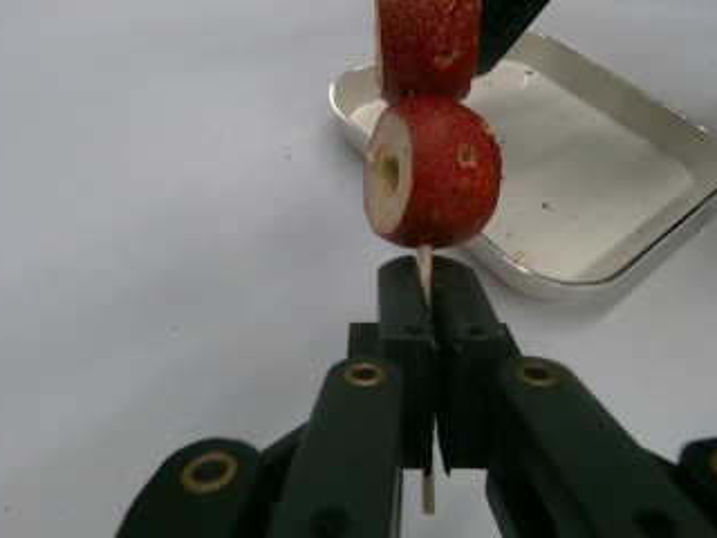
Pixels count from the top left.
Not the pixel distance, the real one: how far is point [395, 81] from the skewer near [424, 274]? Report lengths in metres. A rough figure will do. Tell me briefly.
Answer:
From point [395, 81] to the skewer near [424, 274] it is 0.04 m.
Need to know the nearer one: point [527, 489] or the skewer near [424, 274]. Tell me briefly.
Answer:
Of the skewer near [424, 274] and point [527, 489], the one nearer the lens is point [527, 489].
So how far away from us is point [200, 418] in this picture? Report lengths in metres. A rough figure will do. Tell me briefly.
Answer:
The estimated depth of point [200, 418] from the camera is 0.14 m.
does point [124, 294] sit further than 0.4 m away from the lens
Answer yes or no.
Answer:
No
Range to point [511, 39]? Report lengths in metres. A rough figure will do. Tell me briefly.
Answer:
The estimated depth of point [511, 39] from the camera is 0.17 m.
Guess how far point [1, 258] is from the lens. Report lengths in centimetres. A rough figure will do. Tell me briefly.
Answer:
From where the picture was taken, point [1, 258] is about 17 cm away.
